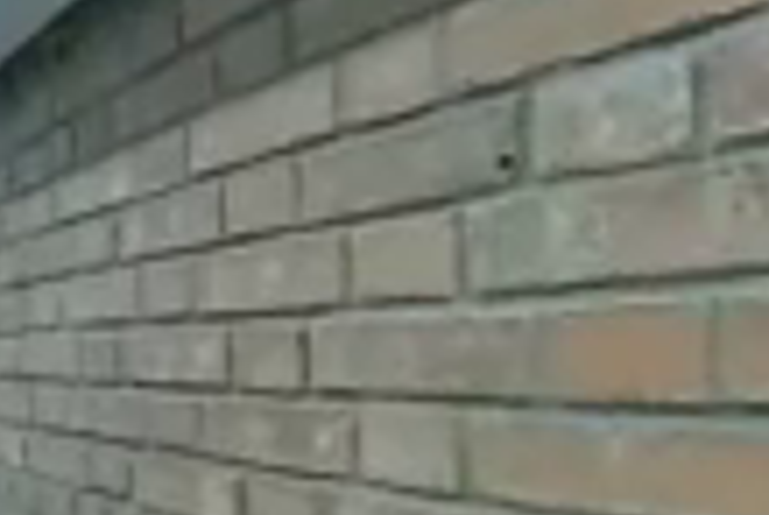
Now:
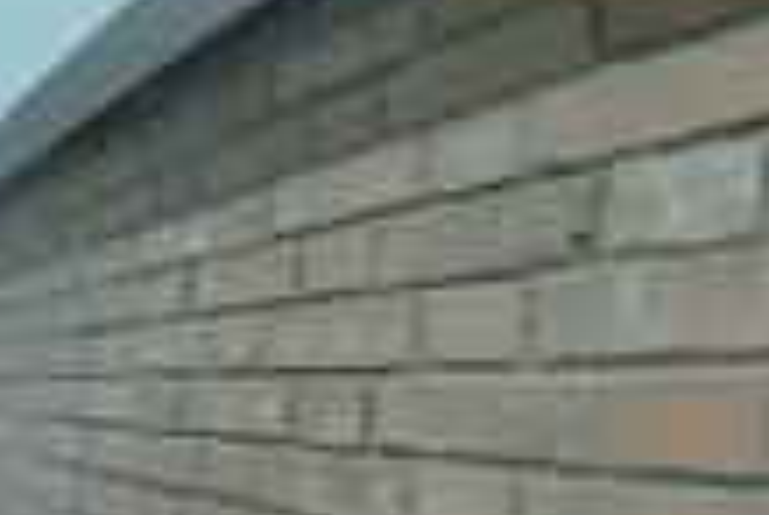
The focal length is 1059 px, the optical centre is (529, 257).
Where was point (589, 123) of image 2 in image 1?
[507, 40]
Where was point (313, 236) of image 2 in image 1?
[234, 174]
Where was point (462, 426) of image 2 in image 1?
[401, 364]
